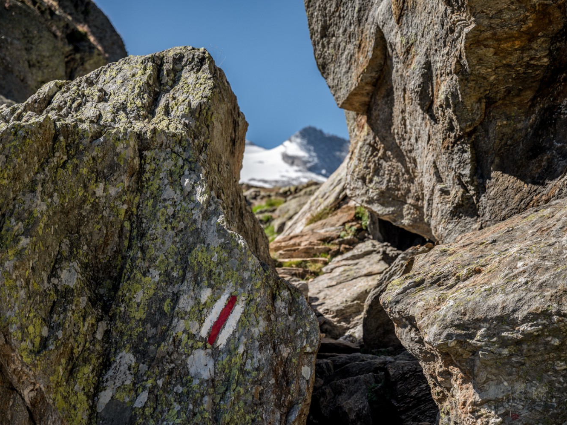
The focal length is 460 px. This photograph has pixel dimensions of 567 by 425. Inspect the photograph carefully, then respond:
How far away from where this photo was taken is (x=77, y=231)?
8.07 metres

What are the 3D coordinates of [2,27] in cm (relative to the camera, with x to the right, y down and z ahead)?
(-1699, -1120, 2741)

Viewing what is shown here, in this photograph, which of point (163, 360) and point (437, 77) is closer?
point (163, 360)

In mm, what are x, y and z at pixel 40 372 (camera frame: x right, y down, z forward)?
(-3619, 2380, 6749)

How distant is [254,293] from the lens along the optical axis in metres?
7.72

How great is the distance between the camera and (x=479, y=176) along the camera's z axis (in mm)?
11420

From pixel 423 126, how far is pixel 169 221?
26.7ft

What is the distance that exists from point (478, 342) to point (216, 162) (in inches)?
255

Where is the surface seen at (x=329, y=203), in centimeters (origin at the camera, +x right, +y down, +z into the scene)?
(270, -53, 2670)

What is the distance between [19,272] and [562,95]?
1041 centimetres

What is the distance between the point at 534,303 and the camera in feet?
20.9

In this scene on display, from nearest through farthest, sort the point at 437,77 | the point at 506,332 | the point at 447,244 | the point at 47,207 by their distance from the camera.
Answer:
the point at 506,332 → the point at 47,207 → the point at 447,244 → the point at 437,77

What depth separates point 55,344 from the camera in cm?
703

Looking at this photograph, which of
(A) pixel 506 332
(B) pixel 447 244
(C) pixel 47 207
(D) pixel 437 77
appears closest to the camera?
(A) pixel 506 332

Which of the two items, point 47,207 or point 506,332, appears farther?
point 47,207

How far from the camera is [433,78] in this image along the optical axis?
38.2ft

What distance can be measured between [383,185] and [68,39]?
2654 cm

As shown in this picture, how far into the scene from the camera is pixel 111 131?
858 cm

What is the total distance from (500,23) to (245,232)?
23.9 feet

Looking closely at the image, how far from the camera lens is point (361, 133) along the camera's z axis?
18.6m

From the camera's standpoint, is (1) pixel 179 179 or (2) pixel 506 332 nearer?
(2) pixel 506 332

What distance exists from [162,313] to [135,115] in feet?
13.9

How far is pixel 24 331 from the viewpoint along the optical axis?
6.82 metres
